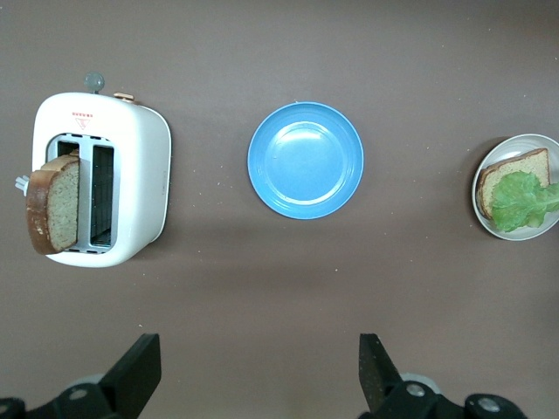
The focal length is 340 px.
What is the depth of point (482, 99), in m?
0.61
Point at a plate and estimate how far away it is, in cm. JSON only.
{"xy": [306, 150], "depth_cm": 58.9}
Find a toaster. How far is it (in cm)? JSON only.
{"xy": [120, 139], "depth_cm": 41.4}
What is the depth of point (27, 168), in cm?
56.1
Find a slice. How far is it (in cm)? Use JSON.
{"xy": [53, 189], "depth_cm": 36.3}
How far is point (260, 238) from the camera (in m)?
0.62
